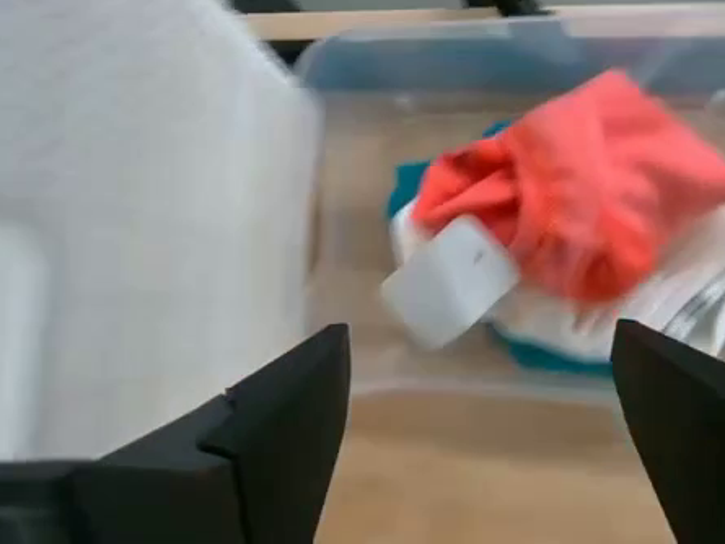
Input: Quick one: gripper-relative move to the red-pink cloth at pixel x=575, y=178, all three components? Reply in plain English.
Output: In the end effector's own frame, reaching the red-pink cloth at pixel x=575, y=178 takes a move of 1.4 inches to the right, 0.6 inches up and 3.3 inches forward.
